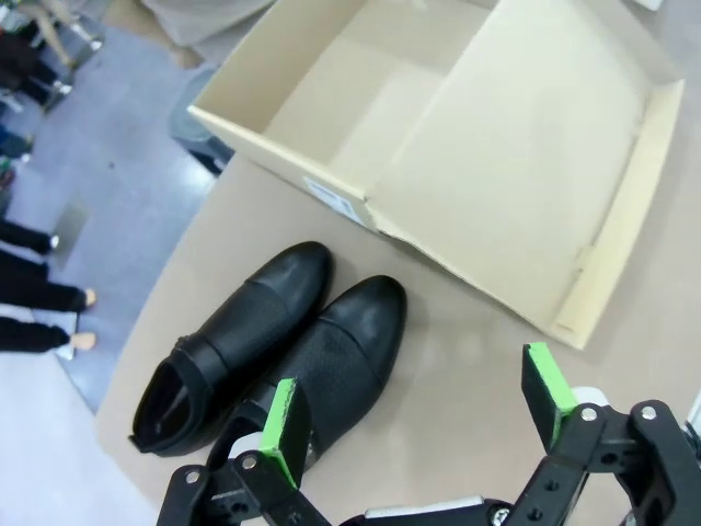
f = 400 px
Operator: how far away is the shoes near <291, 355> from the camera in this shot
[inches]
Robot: 14in.
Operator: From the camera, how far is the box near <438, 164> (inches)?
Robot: Looks like 11in.
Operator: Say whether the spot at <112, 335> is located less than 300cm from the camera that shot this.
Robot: yes
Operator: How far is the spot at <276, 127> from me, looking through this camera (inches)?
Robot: The depth is 18in.
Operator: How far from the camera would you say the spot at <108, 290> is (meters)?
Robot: The spot at <108, 290> sits about 1.68m away.
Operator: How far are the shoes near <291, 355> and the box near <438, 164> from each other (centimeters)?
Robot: roughly 20cm
